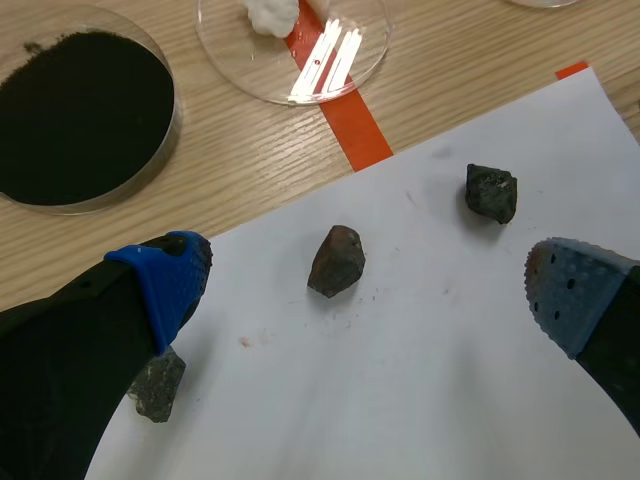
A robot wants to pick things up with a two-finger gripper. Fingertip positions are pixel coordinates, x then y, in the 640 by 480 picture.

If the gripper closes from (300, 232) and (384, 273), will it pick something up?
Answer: Yes

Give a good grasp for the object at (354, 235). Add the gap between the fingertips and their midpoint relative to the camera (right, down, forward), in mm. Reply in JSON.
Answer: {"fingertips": [[291, 240], [383, 285]], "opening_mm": 41, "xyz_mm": [6, 6, 159]}

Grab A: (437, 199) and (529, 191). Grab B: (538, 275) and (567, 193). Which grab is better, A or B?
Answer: A

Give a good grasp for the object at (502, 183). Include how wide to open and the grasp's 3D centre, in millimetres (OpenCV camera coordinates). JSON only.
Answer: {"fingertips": [[466, 241], [496, 159]], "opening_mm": 42, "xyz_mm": [69, -21, 172]}

